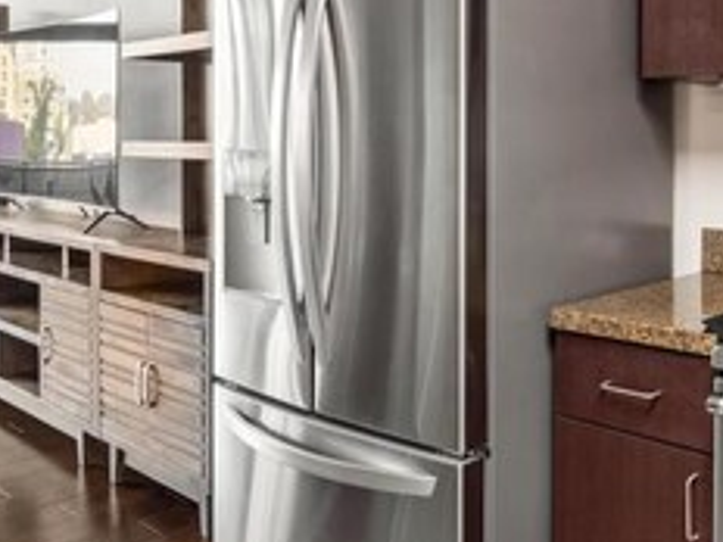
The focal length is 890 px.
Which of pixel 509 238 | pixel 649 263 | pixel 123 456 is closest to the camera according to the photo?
pixel 509 238

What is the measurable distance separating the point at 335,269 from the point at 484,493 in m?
0.55

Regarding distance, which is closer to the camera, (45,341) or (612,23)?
(612,23)

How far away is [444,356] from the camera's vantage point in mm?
1765

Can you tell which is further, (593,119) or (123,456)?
(123,456)

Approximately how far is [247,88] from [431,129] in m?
0.58

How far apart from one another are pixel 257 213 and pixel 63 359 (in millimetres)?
2161

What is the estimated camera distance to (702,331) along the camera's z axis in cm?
161

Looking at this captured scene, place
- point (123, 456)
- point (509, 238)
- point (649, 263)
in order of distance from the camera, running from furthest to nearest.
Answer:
point (123, 456)
point (649, 263)
point (509, 238)

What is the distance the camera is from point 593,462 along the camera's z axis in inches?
72.3

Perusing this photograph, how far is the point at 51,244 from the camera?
445 cm

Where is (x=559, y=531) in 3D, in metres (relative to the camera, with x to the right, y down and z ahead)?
(0.43, 0.54, 1.92)

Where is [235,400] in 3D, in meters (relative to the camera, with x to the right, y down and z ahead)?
(-0.30, 0.31, 2.30)

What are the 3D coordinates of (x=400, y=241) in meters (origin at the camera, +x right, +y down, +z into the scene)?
(0.09, -0.07, 1.81)

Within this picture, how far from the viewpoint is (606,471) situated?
1.82 metres

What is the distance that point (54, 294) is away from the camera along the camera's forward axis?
400 cm

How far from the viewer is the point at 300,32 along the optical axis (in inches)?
76.3

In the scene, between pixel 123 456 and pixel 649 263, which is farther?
pixel 123 456

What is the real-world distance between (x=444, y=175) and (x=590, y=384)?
532mm

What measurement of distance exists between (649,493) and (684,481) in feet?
0.29

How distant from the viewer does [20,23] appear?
5.73 meters

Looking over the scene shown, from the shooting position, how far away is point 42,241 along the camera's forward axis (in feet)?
14.3

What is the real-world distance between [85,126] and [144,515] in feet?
6.81
